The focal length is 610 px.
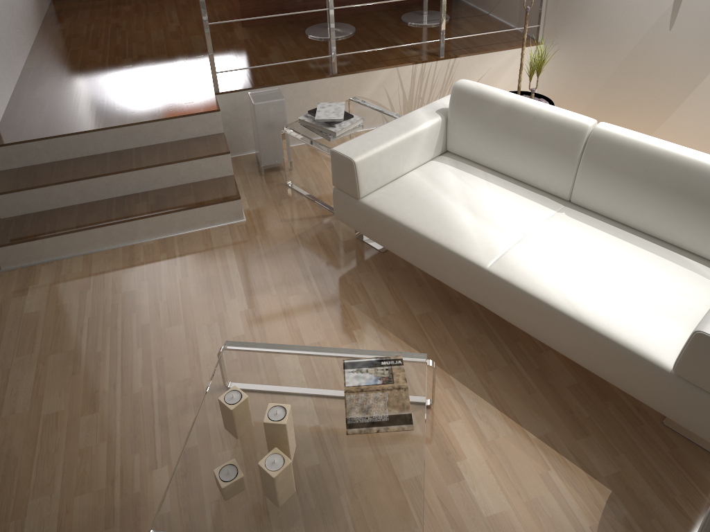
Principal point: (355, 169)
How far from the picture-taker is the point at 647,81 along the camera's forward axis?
341 centimetres

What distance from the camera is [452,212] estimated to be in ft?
8.53

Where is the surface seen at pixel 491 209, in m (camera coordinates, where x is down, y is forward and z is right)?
(0.17, 2.61, 0.58)

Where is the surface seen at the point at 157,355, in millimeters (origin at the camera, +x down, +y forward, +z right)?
(766, 2489, -809)

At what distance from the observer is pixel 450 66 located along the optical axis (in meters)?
4.13

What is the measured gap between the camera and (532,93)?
3.68m

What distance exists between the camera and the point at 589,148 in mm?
2527

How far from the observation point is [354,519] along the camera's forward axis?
1.63 m

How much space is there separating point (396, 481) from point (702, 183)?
152 cm

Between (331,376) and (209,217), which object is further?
(209,217)

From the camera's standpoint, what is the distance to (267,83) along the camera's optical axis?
12.5 ft

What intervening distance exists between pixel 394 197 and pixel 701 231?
121 cm

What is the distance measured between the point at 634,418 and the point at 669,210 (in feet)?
2.55

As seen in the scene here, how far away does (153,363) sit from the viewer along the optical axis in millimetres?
2454

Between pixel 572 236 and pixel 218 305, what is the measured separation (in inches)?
61.1

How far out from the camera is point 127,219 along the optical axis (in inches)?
122

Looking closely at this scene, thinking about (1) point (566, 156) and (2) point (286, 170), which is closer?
(1) point (566, 156)

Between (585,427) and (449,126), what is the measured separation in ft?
4.82

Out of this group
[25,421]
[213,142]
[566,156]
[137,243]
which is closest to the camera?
[25,421]

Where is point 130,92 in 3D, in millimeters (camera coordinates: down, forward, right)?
(-474, 3759, -1389)

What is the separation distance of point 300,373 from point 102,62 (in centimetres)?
306

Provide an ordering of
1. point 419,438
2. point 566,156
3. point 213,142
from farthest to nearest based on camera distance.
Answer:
point 213,142 > point 566,156 > point 419,438
